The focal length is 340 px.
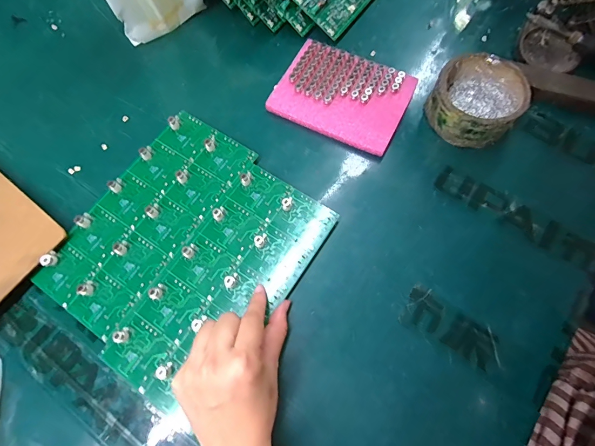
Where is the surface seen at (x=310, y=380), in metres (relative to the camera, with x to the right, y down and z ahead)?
(0.011, 0.136, 0.293)

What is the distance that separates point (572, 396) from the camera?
0.320m

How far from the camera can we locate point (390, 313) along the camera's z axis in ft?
1.026

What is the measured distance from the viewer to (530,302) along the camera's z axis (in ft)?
1.011

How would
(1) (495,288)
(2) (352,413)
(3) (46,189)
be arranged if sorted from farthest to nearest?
(3) (46,189), (1) (495,288), (2) (352,413)

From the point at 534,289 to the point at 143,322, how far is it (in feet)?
1.172

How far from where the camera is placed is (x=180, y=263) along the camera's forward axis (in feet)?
1.066

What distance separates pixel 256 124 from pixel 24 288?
284mm

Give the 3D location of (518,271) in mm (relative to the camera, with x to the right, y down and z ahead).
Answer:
(205, 45, 315)

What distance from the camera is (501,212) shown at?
34.1 centimetres

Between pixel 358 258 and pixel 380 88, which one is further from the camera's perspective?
pixel 380 88

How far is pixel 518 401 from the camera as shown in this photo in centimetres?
28.3

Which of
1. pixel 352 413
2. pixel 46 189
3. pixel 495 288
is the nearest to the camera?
pixel 352 413

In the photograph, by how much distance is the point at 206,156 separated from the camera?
36.4 centimetres

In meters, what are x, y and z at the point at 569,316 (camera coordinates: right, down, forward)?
(0.244, 0.083, 0.303)

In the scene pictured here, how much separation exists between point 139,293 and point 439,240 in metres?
0.293

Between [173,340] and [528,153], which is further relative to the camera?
[528,153]

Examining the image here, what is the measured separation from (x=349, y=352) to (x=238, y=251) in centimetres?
13.7

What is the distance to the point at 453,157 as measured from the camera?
1.212 ft

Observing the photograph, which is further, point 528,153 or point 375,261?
point 528,153

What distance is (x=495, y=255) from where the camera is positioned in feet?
1.060

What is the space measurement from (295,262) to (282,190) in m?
0.078

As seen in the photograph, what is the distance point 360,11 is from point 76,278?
451mm
